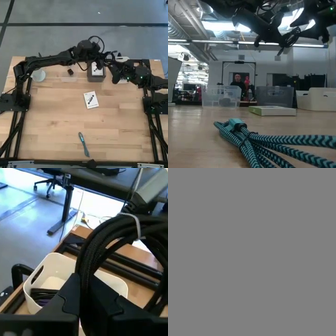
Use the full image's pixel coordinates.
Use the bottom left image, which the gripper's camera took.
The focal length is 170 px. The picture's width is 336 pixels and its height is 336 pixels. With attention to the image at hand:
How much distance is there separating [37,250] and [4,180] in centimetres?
210.5

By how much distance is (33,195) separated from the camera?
2744 mm

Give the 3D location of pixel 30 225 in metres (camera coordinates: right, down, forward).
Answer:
(-0.694, -0.344, 2.108)

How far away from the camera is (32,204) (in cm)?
251.7

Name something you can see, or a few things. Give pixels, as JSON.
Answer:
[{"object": "black coiled cable", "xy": [142, 255]}]

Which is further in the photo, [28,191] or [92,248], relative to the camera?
[28,191]

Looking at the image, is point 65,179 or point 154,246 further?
point 65,179

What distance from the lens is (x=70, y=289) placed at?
0.263 ft

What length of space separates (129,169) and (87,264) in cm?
86.5

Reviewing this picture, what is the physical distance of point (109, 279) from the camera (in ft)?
1.25

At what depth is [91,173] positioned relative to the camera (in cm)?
73.4

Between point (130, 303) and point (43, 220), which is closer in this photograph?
point (130, 303)

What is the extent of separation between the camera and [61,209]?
100.12 inches

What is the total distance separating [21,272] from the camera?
404mm

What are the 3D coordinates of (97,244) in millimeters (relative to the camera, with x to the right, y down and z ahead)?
(8, -4, 101)

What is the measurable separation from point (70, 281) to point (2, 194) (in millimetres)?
3013

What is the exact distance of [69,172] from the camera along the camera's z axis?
0.73 metres

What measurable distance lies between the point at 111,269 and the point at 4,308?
314 millimetres
